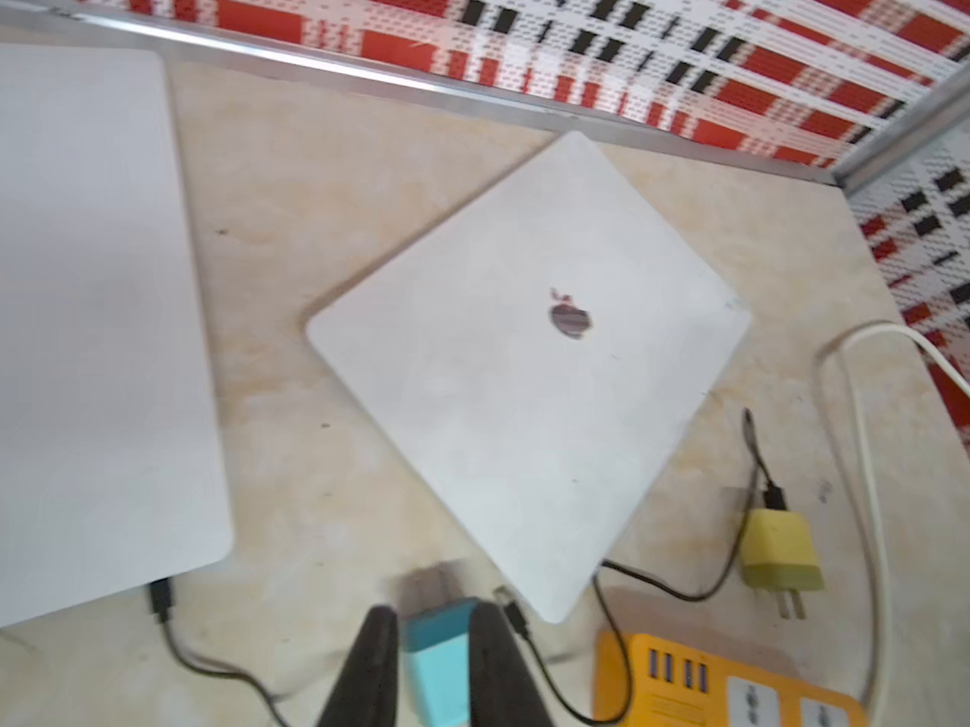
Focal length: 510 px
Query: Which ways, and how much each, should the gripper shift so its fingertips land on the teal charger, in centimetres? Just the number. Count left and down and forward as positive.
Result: [-0.6, +14.5, +8.4]
